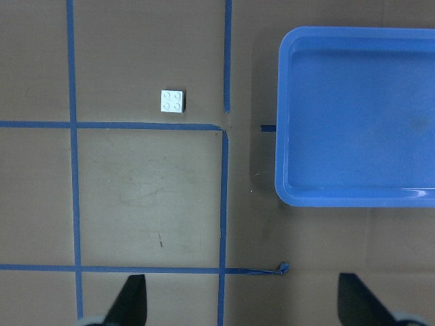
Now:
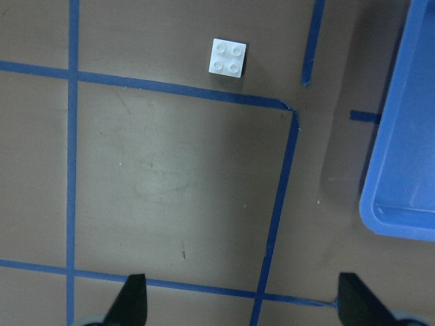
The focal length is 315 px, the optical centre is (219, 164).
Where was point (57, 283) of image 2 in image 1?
[68, 279]
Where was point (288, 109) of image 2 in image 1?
[218, 129]
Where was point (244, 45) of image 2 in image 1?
[181, 92]
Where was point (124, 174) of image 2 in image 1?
[112, 188]
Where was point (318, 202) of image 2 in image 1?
[251, 191]
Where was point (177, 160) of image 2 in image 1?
[148, 173]
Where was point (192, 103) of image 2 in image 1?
[154, 133]
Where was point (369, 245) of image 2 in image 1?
[294, 220]
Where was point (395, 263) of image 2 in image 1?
[317, 231]
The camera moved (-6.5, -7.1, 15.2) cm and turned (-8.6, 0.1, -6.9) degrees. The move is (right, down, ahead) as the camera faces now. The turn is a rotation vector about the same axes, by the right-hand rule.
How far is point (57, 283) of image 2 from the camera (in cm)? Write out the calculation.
Match in image 1: (68, 279)
Lens distortion: small
Corrected for the turn = (68, 279) rotated by (8.6, -0.1, 6.9) degrees = (64, 210)
Disparity in y = 210 - 283 = -73 px
Pixels from centre = 210 - 164 = 46 px
Depth = (focal length × move down - pixels from centre × move ahead) / disparity = (315 × (-7.1) - 46 × 15.2) / (-73) = (-2236.5 - 699.2) / (-73) = -2935.7 / (-73) = 40.2 cm
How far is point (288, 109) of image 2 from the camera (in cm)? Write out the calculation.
Match in image 1: (218, 129)
Lens distortion: small
Corrected for the turn = (218, 129) rotated by (8.6, -0.1, 6.9) degrees = (225, 80)
Disparity in x = 225 - 288 = -63 px
Pixels from centre = 225 - 219 = 6 px
Depth = (focal length × move right - pixels from centre × move ahead) / disparity = (315 × (-6.5) - 6 × 15.2) / (-63) = (-2047.5 - 91.2) / (-63) = -2138.7 / (-63) = 33.9 cm
